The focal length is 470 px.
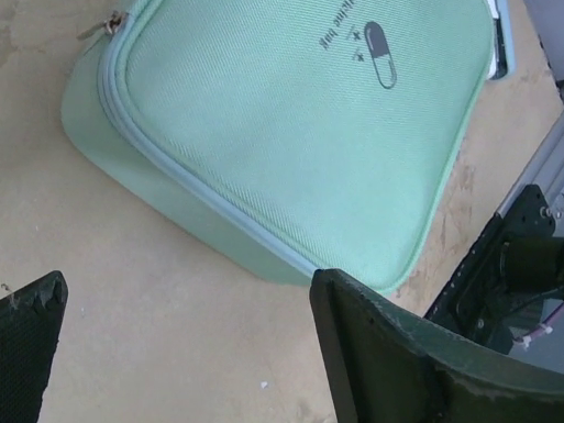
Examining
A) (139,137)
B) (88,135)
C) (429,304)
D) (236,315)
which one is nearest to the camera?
(139,137)

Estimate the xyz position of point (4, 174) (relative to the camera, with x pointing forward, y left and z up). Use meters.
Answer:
(0.251, 0.158, 0.021)

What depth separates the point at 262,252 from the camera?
0.26 m

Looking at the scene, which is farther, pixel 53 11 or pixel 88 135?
pixel 53 11

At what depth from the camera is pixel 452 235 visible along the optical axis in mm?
504

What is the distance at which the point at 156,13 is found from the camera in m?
0.21

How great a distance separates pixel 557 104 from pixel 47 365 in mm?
674

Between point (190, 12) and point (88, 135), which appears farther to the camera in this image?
point (88, 135)

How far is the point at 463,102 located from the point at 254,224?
19.0 centimetres

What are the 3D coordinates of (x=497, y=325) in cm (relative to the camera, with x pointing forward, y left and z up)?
(53.4, -22.6, -12.1)

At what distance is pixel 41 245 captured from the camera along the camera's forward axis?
26.4cm

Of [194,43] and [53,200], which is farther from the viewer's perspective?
[53,200]

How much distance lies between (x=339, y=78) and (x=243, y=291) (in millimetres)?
169

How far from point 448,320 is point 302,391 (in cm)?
18.4

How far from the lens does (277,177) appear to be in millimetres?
247

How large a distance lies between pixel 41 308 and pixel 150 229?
18.7 centimetres

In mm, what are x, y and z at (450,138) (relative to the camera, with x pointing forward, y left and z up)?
(332, -111, 49)

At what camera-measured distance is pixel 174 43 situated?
213mm

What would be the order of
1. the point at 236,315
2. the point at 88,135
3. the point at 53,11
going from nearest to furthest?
the point at 88,135, the point at 53,11, the point at 236,315

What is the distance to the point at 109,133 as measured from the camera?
0.723 ft

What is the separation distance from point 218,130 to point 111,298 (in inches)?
5.43

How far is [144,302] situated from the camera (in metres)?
0.30

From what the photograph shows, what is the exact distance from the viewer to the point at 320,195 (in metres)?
0.27
